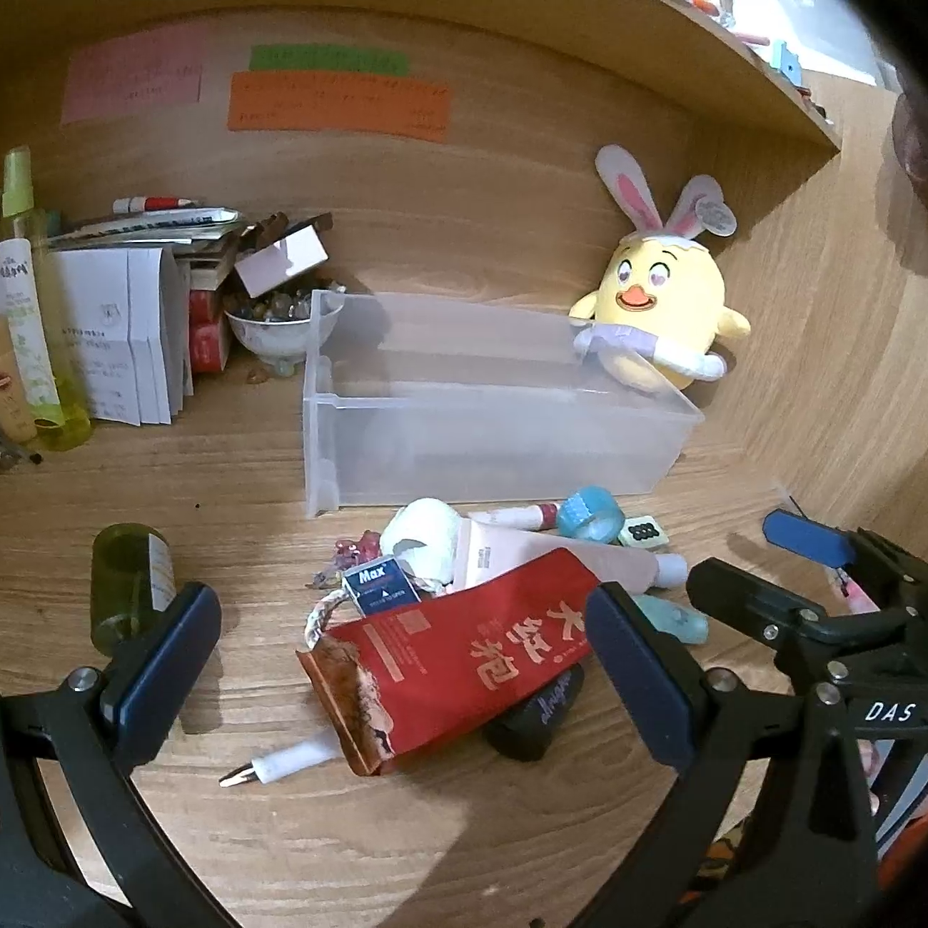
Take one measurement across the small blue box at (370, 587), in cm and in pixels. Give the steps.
True size ≈ 2.9 cm
Edges: (349, 593), (408, 578)
Size in the image = √((408 - 349)² + (593 - 578)²) = 61 px
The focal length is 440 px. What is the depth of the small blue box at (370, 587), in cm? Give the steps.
Distance = focal length · true size / size in the image = 440 · 2.9 / 61 = 20.9 cm
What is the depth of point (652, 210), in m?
0.369
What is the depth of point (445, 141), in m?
0.343
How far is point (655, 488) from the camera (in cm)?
29.9
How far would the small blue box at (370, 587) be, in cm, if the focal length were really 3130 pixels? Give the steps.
Distance = focal length · true size / size in the image = 3130 · 2.9 / 61 = 148.8 cm
